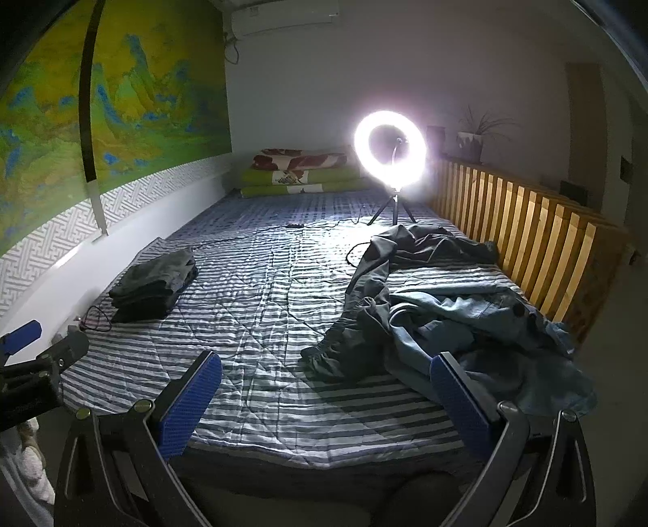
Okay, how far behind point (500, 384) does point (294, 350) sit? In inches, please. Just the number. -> 7.0
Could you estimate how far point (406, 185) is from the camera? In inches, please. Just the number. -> 36.0
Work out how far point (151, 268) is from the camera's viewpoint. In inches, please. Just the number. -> 24.9
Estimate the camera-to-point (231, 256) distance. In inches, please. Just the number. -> 35.4
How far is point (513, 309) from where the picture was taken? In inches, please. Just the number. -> 14.2
